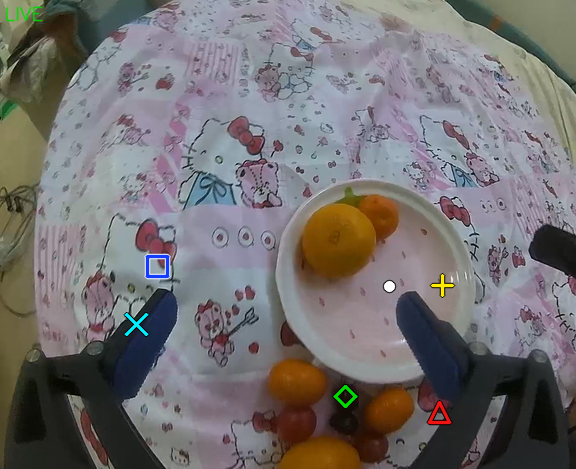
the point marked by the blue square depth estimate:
199 millimetres
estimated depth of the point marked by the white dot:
237 millimetres
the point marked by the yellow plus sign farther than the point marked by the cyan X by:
156 millimetres
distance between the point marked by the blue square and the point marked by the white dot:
213 millimetres
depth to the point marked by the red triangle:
172 millimetres
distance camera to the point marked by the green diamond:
176 millimetres
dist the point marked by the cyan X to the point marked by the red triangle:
258 millimetres
